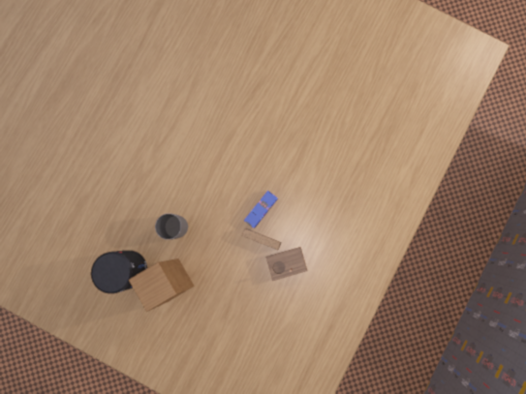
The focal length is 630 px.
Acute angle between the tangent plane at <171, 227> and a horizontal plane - 1 deg
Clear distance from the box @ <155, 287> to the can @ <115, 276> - 1.1 centimetres
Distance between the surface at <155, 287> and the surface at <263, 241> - 22.7 centimetres
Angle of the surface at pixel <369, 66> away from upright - 90 deg
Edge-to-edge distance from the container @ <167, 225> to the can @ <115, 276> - 6.1 centimetres
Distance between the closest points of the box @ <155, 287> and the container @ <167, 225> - 3.7 centimetres
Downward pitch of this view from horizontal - 84 deg
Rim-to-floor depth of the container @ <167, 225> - 7.0 centimetres
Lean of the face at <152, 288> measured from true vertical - 90 deg
